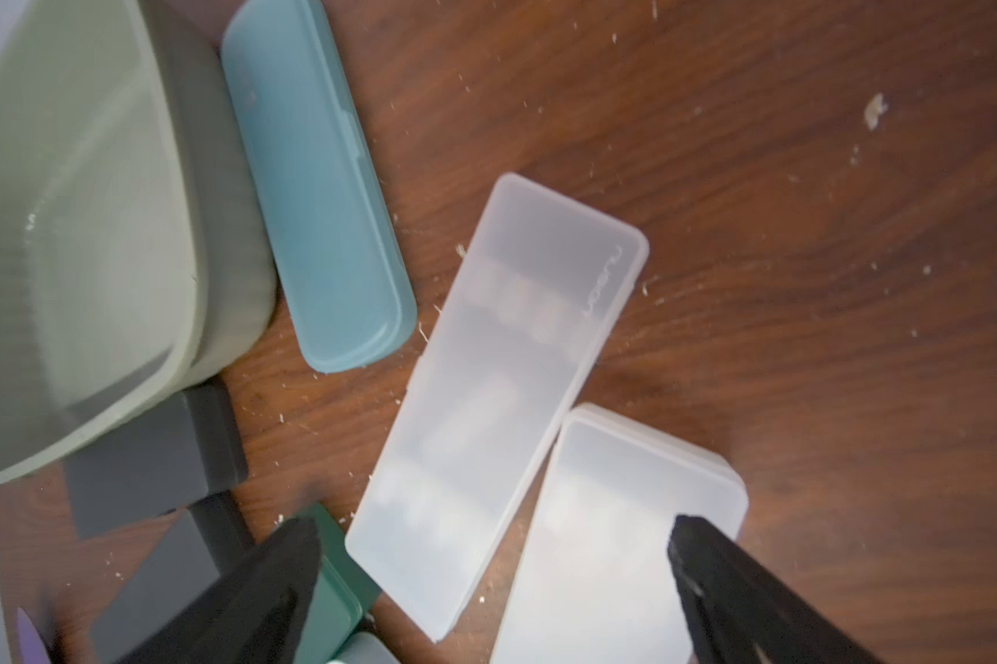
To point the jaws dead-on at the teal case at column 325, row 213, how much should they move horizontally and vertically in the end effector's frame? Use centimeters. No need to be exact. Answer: left by 8, up by 4
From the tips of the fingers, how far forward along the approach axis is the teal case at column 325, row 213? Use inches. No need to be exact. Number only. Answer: 6
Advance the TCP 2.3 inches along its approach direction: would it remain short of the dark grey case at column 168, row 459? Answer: yes
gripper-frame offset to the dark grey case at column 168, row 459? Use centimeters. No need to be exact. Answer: left by 22, down by 11, forward by 14
